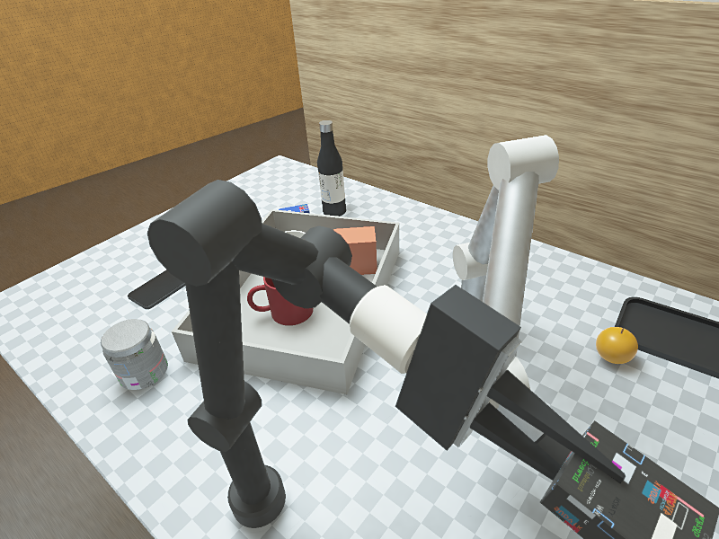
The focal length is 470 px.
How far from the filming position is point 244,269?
14.19 inches

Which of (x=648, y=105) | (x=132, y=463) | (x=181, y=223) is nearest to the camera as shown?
(x=181, y=223)

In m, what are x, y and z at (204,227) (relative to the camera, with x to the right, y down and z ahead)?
(-0.100, -0.027, 0.306)

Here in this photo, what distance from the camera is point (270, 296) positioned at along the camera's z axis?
85.4cm

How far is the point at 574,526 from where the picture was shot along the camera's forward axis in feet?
0.975

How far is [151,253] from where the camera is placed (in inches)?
43.34

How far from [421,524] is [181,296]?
0.638 metres

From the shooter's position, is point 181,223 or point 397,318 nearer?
point 181,223

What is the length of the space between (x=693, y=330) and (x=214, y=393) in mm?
807

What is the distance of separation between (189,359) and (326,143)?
1.839 feet

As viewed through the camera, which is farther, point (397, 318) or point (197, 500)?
point (197, 500)

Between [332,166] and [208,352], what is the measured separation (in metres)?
0.768

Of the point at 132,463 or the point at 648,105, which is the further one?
the point at 648,105

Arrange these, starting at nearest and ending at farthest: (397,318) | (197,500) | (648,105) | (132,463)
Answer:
(397,318)
(197,500)
(132,463)
(648,105)

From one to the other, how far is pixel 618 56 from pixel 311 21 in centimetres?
81.2

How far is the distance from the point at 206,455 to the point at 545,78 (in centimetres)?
96.9

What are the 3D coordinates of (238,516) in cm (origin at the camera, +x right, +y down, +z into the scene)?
(-15.0, 30.7, 58.6)

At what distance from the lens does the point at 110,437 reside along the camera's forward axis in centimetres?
71.7

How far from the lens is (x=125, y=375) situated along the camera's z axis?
0.755 m

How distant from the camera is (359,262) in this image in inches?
38.23

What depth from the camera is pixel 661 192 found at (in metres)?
0.973

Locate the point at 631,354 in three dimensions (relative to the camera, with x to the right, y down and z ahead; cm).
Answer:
(42.7, 13.3, 74.2)

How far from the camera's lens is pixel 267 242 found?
14.14 inches
